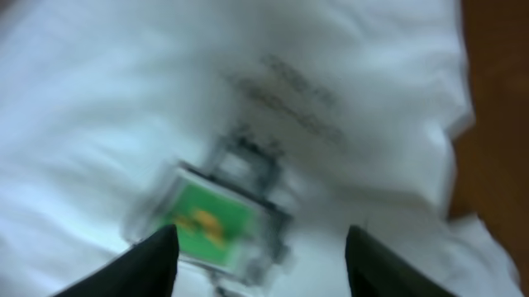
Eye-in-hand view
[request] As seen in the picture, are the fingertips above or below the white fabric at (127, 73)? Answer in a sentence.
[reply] The fingertips appear below the white fabric at (127, 73) in the picture.
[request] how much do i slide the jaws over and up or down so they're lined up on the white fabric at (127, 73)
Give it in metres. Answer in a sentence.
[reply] Aligning the claw with the white fabric at (127, 73) in the end effector's frame takes 0.11 metres to the left and 0.04 metres up.
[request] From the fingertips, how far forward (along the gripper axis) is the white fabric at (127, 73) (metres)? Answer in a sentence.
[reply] Along the gripper's pointing direction, the white fabric at (127, 73) lies ahead of the fingertips by 0.16 metres.
